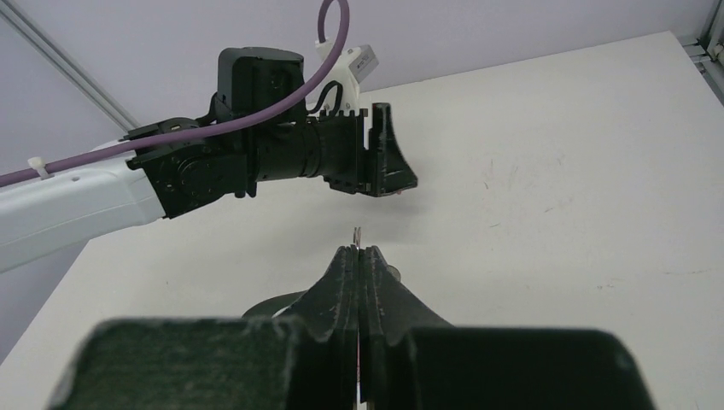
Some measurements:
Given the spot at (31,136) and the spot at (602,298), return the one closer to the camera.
The spot at (602,298)

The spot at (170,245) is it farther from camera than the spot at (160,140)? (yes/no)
Yes

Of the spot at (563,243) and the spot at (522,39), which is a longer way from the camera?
The spot at (522,39)

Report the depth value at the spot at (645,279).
373 millimeters

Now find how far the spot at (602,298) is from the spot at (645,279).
47 millimeters

